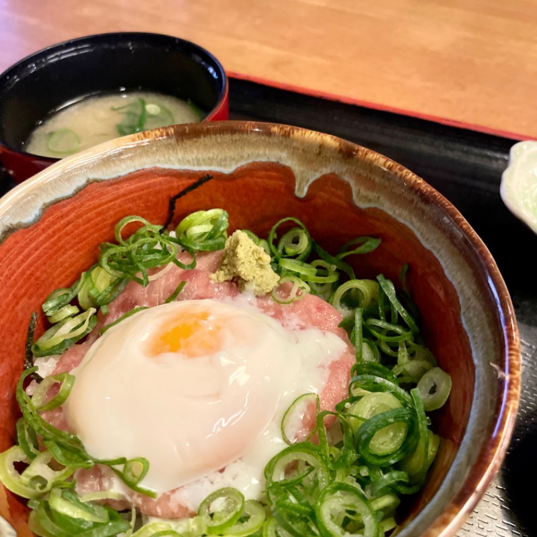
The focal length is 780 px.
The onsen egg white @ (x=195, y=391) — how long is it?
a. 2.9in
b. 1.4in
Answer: a
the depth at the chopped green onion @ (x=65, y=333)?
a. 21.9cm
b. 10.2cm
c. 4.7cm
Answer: a
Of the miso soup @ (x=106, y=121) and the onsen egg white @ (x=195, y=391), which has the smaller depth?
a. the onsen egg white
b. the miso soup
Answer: a
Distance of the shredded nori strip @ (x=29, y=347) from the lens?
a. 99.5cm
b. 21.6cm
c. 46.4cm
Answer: b
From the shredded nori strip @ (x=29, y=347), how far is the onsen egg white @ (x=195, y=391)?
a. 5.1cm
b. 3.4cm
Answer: a
